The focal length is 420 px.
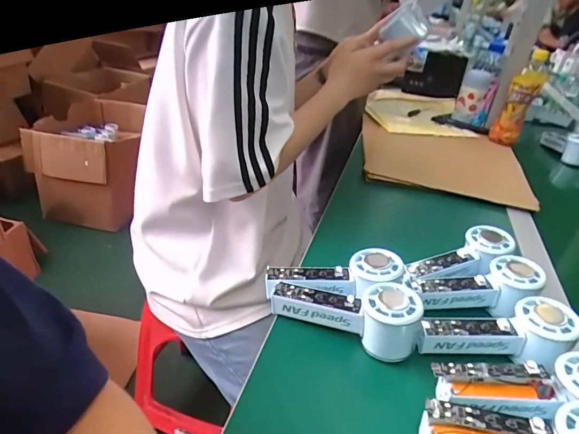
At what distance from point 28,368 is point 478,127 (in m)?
1.180

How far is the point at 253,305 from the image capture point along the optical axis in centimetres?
71.4

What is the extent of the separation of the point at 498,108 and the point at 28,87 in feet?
6.035

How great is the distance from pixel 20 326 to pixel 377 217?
685mm

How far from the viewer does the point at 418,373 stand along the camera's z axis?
40.9cm

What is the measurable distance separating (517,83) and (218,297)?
2.908 ft

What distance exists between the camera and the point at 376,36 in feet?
2.559

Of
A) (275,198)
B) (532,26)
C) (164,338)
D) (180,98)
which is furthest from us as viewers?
(532,26)

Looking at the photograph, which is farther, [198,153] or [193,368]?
[193,368]

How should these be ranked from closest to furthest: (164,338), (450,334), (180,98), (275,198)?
(450,334)
(180,98)
(275,198)
(164,338)

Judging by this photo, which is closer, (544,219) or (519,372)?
(519,372)

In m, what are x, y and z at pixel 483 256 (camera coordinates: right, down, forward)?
(0.245, 0.050, 0.525)

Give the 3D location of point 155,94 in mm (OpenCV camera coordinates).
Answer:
(-179, -164, 557)

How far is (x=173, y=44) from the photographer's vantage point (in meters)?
0.485

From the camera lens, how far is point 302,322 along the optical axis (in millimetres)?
451

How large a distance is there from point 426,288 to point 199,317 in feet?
1.258

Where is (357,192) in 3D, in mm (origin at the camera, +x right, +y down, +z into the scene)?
(134, -49, 825)

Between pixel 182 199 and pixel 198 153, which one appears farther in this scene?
pixel 182 199

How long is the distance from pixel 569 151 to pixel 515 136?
12.6 cm

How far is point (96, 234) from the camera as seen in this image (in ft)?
5.607

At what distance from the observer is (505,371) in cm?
36.3

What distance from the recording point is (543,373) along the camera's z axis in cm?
35.0

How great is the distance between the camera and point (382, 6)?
121.3 centimetres
